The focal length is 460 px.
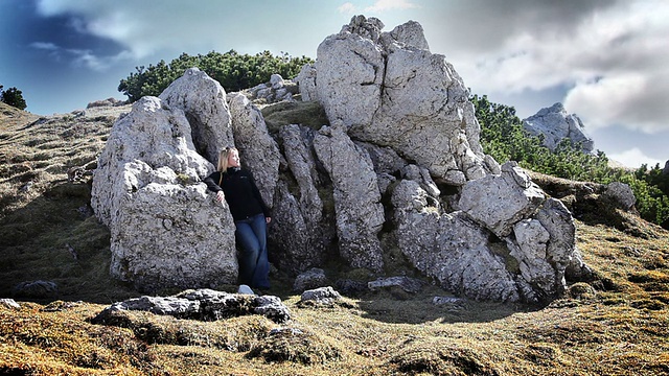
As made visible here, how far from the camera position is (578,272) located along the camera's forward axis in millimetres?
18891

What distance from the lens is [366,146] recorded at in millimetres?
24938

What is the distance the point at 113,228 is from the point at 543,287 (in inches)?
630

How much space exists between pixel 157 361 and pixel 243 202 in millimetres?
9504

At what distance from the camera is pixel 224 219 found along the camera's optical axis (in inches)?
676

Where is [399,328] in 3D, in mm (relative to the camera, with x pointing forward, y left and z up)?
(13391, -1895, -4078)

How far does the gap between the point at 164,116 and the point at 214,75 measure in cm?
4033

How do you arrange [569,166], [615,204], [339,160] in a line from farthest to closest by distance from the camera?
[569,166] → [615,204] → [339,160]

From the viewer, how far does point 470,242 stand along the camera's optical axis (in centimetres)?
1916

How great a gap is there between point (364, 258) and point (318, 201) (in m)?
3.41

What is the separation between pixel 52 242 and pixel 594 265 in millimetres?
22468

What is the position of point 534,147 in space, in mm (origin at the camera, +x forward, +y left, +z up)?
(66125, -28672, 5764)

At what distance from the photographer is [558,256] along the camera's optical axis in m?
18.2

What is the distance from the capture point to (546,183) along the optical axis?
106ft

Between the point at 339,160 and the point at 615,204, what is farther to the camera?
the point at 615,204

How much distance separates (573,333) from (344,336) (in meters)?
6.28

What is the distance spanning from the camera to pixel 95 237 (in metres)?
17.9

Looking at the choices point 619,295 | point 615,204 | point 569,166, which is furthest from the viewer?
point 569,166

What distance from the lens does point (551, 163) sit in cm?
5278

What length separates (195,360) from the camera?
902 centimetres

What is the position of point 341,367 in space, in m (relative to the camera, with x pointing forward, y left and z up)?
(9.74, -0.14, -3.78)

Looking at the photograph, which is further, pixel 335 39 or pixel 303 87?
pixel 303 87

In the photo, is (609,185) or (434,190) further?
(609,185)
